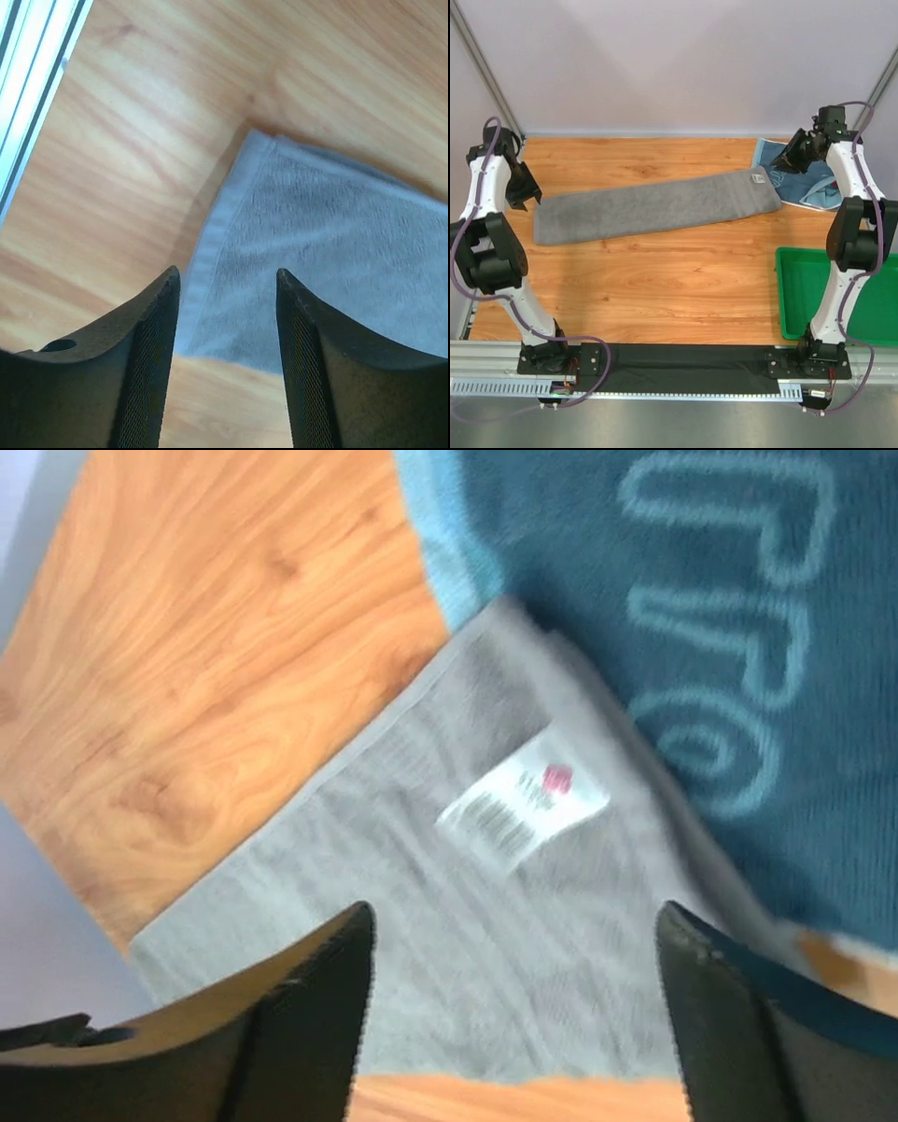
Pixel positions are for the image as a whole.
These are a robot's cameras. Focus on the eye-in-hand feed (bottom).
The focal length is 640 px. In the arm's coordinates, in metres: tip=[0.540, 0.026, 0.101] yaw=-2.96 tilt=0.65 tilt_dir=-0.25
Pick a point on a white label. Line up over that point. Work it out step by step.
White label: at (520, 805)
Going straight down, the gripper lands at: (630, 804)
Error right in the picture ≈ -0.035 m
Error up in the picture ≈ -0.009 m
Picture right, in the arm's axes = (cos(yaw), sin(yaw)) = (cos(-2.96), sin(-2.96)) = (-0.984, -0.181)
Picture up, in the arm's axes = (-sin(yaw), cos(yaw)) = (0.181, -0.984)
Move = error right × picture right + error up × picture up = -0.035 × (-0.984, -0.181) + (-0.009) × (0.181, -0.984) = (0.033, 0.015) m
Target = tip + move = (0.540, 0.026) + (0.033, 0.015) = (0.573, 0.041) m
Length of the move = √(0.033² + 0.015²) = 0.036 m
Lined up before the move (within 0.02 m)? 0.036 ≥ 0.02, so no
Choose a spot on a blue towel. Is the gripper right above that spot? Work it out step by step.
Blue towel: at (795, 650)
Going straight down, the gripper lands at: (630, 804)
Error right in the picture ≈ 0.033 m
Error up in the picture ≈ 0.050 m
Picture right, in the arm's axes = (cos(yaw), sin(yaw)) = (cos(-2.96), sin(-2.96)) = (-0.984, -0.181)
Picture up, in the arm's axes = (-sin(yaw), cos(yaw)) = (0.181, -0.984)
Move = error right × picture right + error up × picture up = 0.033 × (-0.984, -0.181) + 0.050 × (0.181, -0.984) = (-0.023, -0.055) m
Target = tip + move = (0.540, 0.026) + (-0.023, -0.055) = (0.517, -0.029) m
Length of the move = √((-0.023)² + (-0.055)²) = 0.060 m
Lined up (within 0.02 m)? 0.060 ≥ 0.02, so no
